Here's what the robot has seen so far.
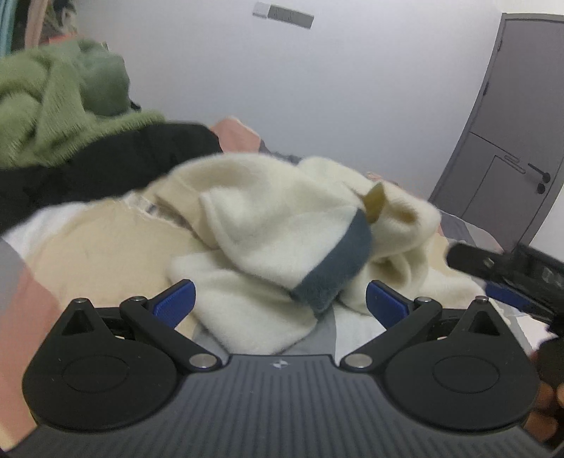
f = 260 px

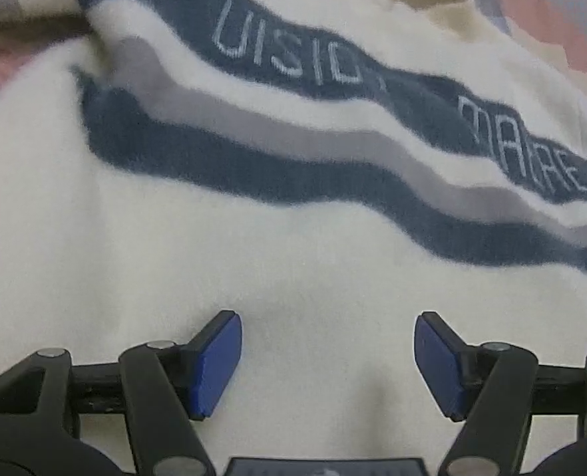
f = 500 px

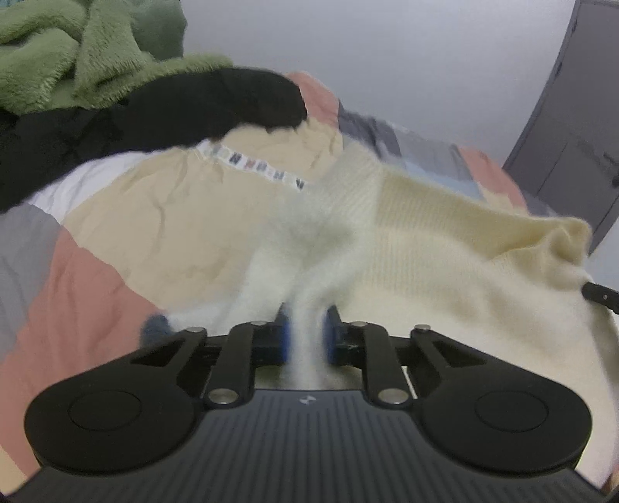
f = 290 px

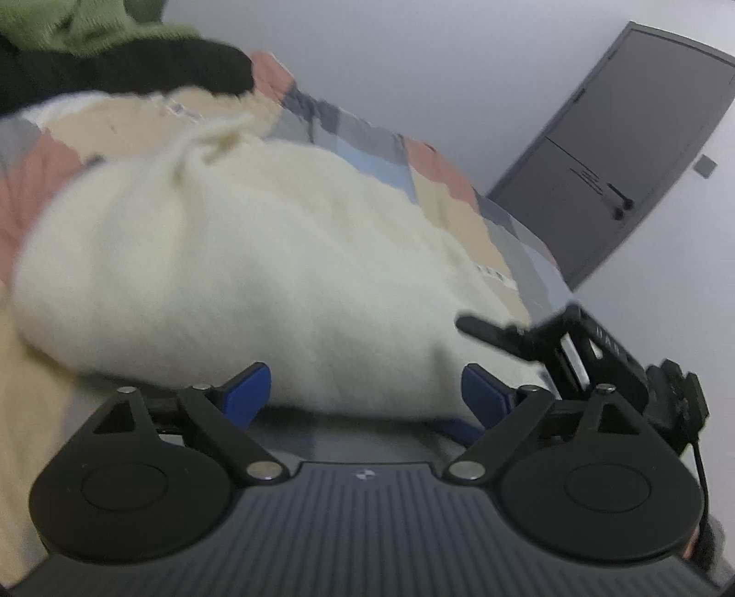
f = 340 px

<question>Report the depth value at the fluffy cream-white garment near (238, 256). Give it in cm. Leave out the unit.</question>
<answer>17.7</answer>
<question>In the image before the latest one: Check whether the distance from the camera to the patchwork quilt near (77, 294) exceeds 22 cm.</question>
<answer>nope</answer>
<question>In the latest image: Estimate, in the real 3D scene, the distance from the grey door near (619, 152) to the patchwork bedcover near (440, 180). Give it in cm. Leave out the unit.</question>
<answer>116.9</answer>
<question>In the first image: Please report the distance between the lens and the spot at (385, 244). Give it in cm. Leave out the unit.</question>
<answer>29.8</answer>
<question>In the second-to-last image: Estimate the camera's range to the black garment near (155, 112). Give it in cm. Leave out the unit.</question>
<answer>27.1</answer>
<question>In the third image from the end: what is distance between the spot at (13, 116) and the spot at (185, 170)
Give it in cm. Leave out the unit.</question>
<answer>7.9</answer>
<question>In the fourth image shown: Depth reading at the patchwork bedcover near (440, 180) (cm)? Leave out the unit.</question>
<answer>69.9</answer>
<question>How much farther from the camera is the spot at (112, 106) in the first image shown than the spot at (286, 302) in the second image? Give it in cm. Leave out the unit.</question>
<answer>27.5</answer>
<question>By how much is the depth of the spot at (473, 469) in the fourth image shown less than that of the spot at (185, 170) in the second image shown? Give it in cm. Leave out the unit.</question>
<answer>15.2</answer>
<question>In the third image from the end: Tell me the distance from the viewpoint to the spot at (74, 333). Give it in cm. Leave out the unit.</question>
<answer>14.8</answer>
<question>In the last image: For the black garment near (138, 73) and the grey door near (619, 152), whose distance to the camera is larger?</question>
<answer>grey door</answer>
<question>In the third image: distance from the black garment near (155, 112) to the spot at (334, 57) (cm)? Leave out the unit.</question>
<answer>129.7</answer>
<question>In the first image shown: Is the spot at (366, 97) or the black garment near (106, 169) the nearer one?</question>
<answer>black garment near (106, 169)</answer>
